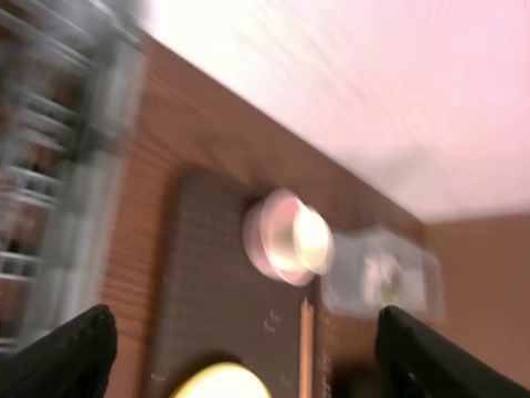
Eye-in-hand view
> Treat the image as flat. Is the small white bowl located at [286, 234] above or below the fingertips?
In the image, the small white bowl located at [286, 234] is above the fingertips.
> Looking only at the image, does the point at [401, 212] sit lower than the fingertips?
No.
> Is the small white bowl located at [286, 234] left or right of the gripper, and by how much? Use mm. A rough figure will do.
Roughly 55mm right for the small white bowl located at [286, 234].
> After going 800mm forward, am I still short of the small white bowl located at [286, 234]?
No.
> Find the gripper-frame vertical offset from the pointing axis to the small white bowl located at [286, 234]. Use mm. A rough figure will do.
The up/down offset of the small white bowl located at [286, 234] from the tool axis, in the tool frame, is 162mm down.
